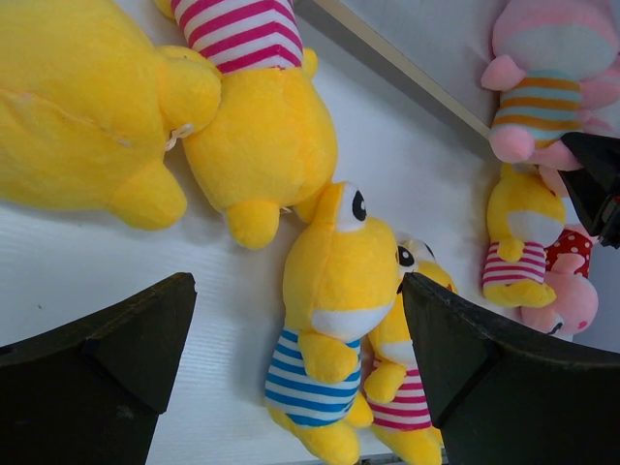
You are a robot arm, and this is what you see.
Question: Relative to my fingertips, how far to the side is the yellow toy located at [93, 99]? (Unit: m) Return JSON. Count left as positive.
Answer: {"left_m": 0.09}

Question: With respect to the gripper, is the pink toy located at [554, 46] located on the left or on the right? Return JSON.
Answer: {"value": "right"}

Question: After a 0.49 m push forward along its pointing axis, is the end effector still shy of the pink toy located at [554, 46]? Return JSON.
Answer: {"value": false}

